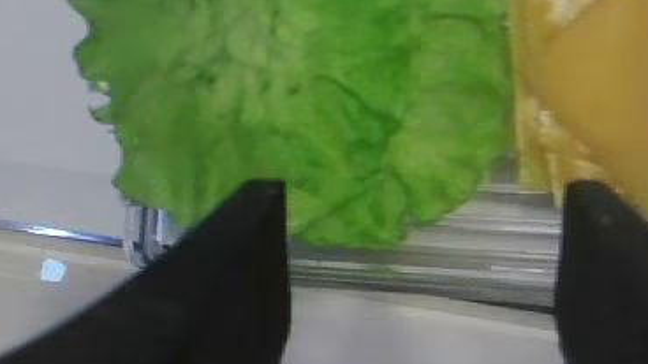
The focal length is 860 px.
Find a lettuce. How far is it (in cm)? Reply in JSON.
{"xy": [300, 90], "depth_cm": 26.4}
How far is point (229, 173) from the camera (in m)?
0.24
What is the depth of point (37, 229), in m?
0.33
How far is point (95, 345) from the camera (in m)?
0.07
